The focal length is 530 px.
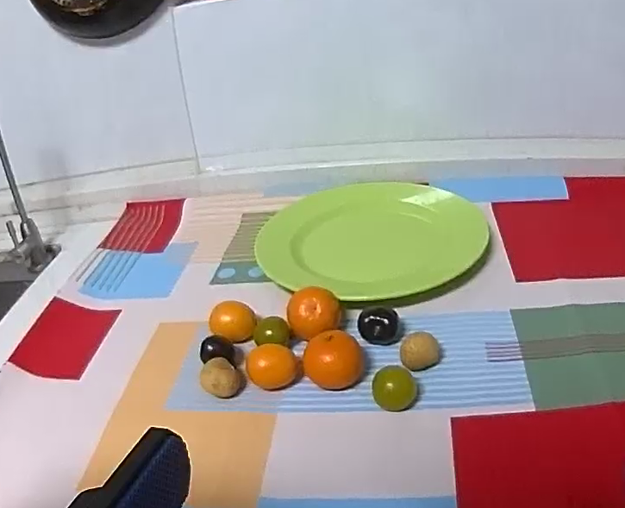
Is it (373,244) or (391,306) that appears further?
(373,244)

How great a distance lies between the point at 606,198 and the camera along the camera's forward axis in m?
0.520

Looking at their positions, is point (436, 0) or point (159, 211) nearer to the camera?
point (436, 0)

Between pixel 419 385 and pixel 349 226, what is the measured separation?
23.4 cm

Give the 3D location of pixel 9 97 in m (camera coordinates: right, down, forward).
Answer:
(-0.426, -0.212, 0.627)

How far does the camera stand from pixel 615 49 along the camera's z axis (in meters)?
0.489

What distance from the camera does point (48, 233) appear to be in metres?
0.683

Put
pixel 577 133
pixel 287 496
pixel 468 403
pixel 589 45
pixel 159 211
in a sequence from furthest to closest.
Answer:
pixel 159 211 → pixel 577 133 → pixel 589 45 → pixel 468 403 → pixel 287 496

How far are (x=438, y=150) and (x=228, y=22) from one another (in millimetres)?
280

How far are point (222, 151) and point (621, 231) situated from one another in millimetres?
460

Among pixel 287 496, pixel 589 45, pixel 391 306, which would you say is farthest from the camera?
pixel 589 45

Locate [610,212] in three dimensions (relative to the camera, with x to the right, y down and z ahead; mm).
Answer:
(316, -47, 502)

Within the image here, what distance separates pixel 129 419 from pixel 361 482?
0.579 ft

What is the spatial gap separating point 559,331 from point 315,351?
18.5cm

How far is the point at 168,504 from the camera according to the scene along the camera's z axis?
0.100m

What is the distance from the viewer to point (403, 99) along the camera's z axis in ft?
1.858

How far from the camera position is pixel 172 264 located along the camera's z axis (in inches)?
21.42

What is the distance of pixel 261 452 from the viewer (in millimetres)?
317

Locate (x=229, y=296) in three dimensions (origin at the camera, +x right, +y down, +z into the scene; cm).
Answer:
(-7.5, 3.8, 47.7)

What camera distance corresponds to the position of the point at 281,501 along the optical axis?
28.3 centimetres

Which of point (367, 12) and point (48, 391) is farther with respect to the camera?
point (367, 12)

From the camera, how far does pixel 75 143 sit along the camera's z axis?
0.651 metres

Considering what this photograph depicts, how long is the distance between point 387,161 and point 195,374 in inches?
13.01
